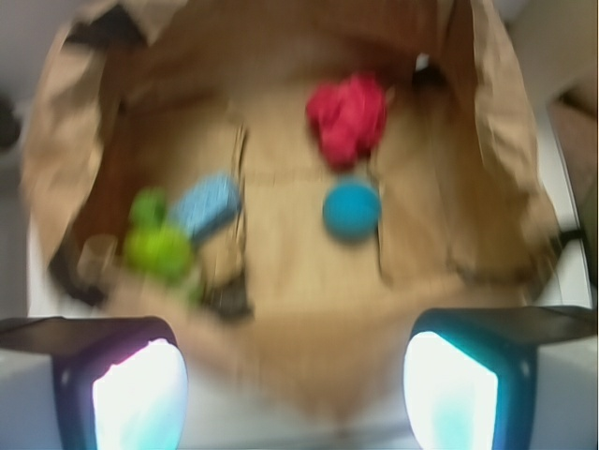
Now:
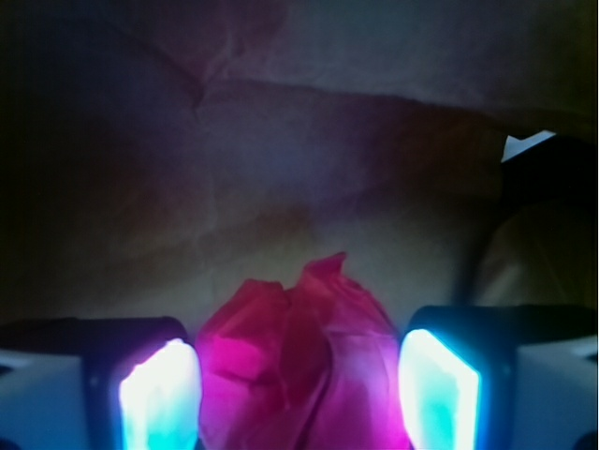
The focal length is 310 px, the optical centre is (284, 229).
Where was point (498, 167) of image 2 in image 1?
[414, 72]
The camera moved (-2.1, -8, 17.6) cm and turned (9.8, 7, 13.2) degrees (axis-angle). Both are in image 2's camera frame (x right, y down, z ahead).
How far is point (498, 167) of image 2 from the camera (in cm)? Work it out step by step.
Same point in image 1: (414, 72)
Lens distortion: too large to triangulate
Estimated depth ≈ 9.5 cm
